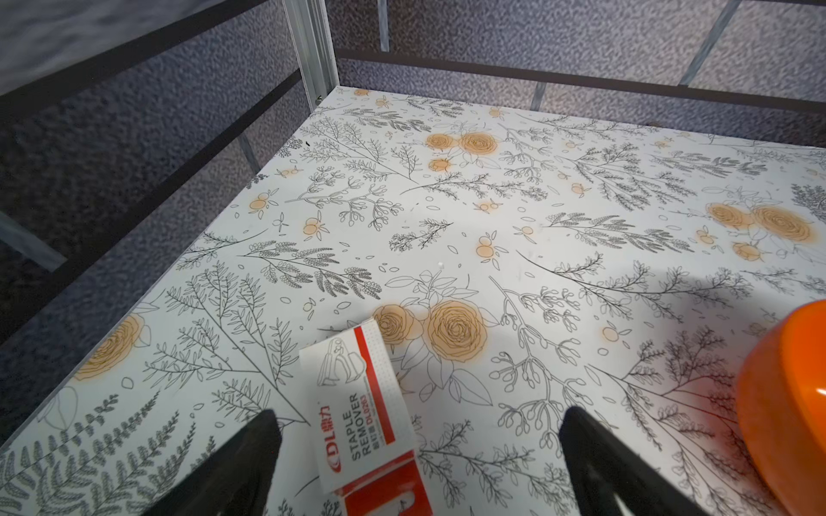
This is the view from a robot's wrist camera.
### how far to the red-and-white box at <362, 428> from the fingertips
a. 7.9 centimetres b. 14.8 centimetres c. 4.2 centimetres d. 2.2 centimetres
c

